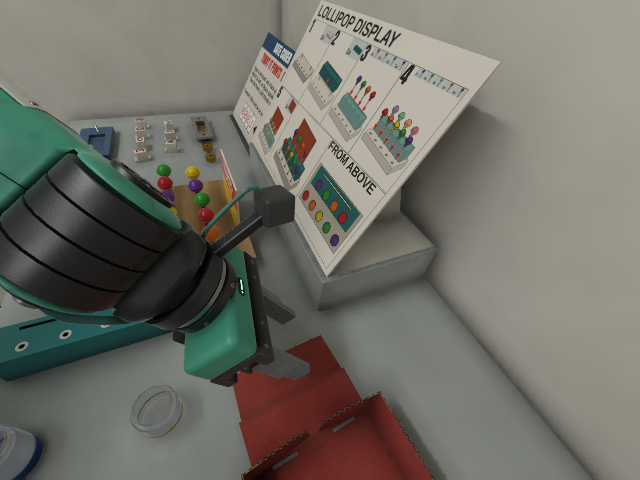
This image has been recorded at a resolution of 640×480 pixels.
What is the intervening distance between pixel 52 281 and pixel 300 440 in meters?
0.28

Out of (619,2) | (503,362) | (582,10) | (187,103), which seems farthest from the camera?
(187,103)

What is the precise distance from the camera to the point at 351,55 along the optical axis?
437mm

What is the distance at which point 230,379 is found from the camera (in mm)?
220

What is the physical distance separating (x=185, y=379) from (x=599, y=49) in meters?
0.55

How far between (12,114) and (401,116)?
33.6 centimetres

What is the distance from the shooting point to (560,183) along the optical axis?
0.967ft

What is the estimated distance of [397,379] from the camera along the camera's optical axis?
385 millimetres

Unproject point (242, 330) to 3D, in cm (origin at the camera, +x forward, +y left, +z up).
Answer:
(20.2, 5.5, -6.4)

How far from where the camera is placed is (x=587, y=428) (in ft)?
1.06

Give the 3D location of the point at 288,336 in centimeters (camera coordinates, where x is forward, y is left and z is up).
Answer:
(41.5, 4.6, -14.0)

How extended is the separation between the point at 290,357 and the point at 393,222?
312 mm

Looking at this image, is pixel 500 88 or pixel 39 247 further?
pixel 500 88

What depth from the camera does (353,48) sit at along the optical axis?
0.44m

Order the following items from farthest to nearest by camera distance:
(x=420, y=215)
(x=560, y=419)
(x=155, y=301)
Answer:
(x=420, y=215) > (x=560, y=419) > (x=155, y=301)

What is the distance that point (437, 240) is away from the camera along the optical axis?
1.557ft

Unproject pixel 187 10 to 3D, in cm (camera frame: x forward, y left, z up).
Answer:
(77.6, 36.0, 62.4)

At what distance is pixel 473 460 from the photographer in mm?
328

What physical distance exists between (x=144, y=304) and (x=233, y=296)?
0.191ft

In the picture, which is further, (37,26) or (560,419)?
(37,26)

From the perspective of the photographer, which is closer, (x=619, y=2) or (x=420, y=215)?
(x=619, y=2)

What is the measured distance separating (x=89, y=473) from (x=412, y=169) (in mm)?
465

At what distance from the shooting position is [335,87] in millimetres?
454
